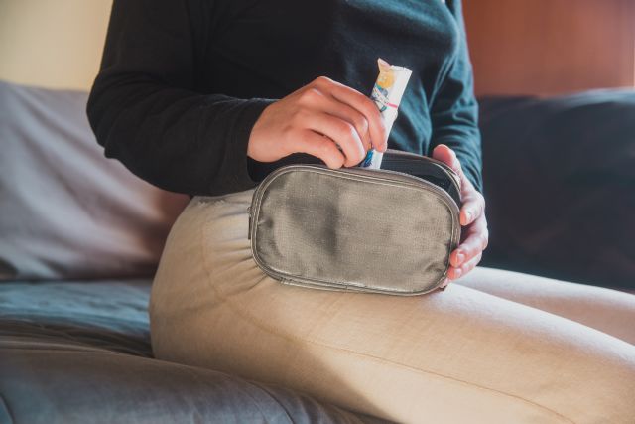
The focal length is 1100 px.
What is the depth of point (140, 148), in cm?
106.0
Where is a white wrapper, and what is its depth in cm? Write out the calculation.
Position in the image: (387, 101)
Opposite edges: (372, 168), (394, 66)
Apparent size = √((394 − 372)² + (168 − 66)²) = 104 px
True size ≈ 9.2 cm
Depth = focal length × true size / apparent size = 1100 × 9.2 / 104 = 97.3 cm
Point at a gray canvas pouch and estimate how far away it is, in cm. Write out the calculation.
Position in the image: (358, 225)
Opposite edges: (249, 229), (457, 221)
Apparent size = √((457 − 249)² + (229 − 221)²) = 208 px
True size ≈ 18.8 cm
Depth = focal length × true size / apparent size = 1100 × 18.8 / 208 = 99.4 cm
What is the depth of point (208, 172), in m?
1.037
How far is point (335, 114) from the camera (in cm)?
94.2
